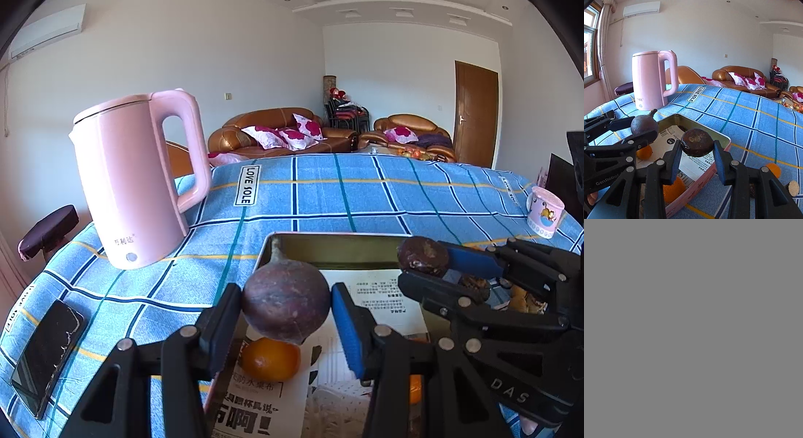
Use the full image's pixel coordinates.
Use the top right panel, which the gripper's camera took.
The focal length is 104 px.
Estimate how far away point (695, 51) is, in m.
2.015
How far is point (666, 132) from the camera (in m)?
0.242
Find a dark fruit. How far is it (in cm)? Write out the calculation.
Position in the image: (697, 142)
Edges: (681, 144), (713, 140)
Size in the image = √((713 - 681)² + (144 - 140)²) = 32 px
Actual size ≈ 3.5 cm
Depth = focal length × actual size / size in the image = 104 × 3.5 / 32 = 11.4 cm
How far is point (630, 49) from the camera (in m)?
1.455
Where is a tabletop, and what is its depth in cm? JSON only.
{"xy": [762, 121], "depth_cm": 26.3}
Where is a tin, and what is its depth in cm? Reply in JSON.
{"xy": [726, 140], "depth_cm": 17.4}
